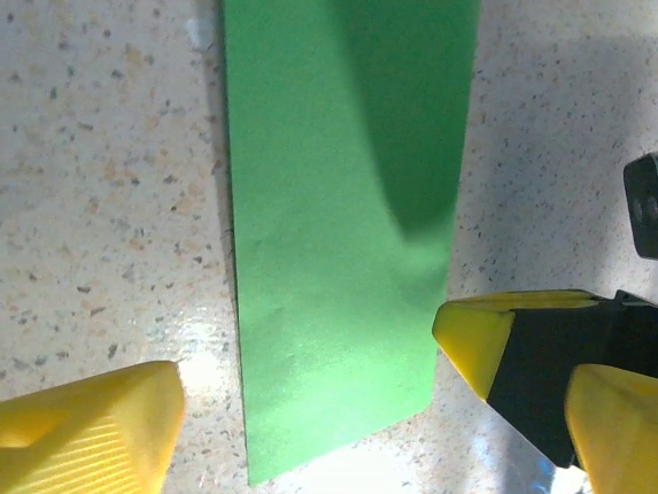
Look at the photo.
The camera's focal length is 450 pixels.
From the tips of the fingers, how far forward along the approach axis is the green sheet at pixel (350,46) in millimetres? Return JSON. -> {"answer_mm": 90}
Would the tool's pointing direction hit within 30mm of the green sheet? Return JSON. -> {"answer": false}
